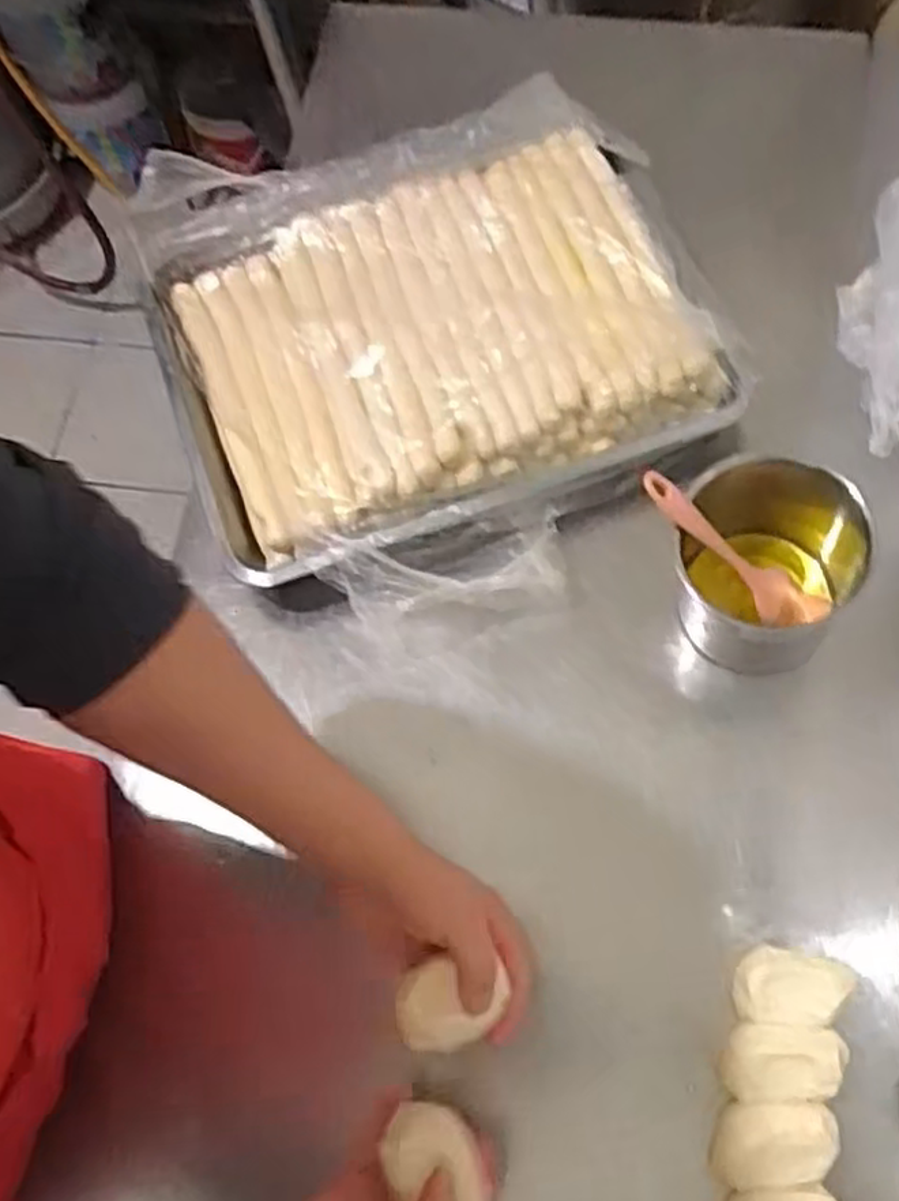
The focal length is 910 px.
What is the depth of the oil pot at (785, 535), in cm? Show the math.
Opposite edges: (774, 456), (774, 675)
True size ≈ 16.0 cm
Apparent size = 675 − 456 = 219 px
Depth = focal length × true size / apparent size = 910 × 16.0 / 219 = 66.5 cm
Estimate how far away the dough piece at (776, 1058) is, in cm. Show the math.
Opposite edges: (721, 1060), (845, 1070)
True size ≈ 8.0 cm
Apparent size = √((845 − 721)² + (1070 − 1060)²) = 124 px
Depth = focal length × true size / apparent size = 910 × 8.0 / 124 = 58.7 cm
